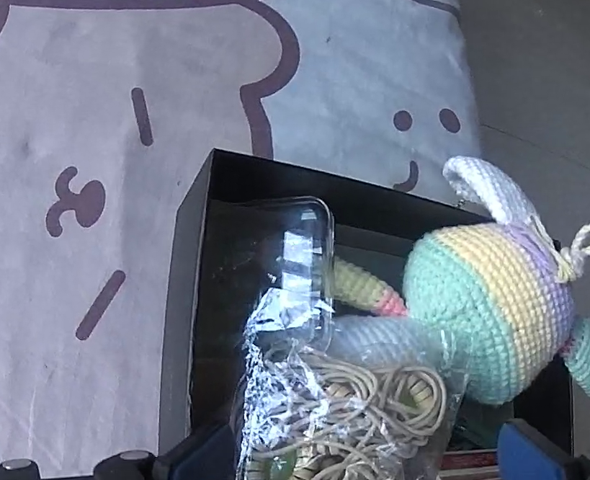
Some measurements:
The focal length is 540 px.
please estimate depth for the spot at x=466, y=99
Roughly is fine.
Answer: Roughly 38 cm.
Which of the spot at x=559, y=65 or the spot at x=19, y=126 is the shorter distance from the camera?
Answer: The spot at x=19, y=126.
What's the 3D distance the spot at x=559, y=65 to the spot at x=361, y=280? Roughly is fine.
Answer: Roughly 73 cm.
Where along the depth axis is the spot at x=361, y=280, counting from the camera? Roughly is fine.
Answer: Roughly 24 cm.
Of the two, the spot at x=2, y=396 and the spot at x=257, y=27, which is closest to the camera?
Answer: The spot at x=2, y=396.
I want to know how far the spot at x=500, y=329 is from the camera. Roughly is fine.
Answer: Roughly 22 cm.
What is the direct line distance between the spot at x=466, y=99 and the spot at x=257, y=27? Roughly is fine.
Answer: Roughly 17 cm.
